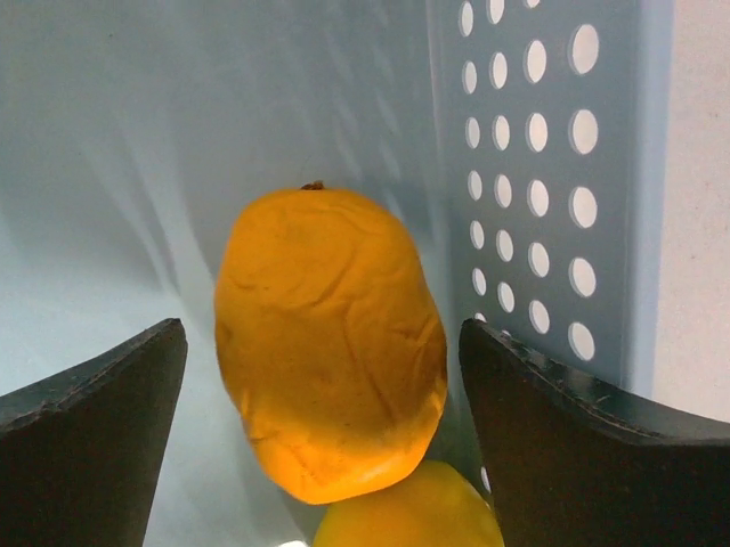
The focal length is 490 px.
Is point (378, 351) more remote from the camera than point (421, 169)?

Nope

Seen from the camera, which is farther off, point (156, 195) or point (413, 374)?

Point (156, 195)

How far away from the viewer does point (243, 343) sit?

12.1 cm

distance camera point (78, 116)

13.7 cm

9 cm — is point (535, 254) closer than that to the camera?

Nope

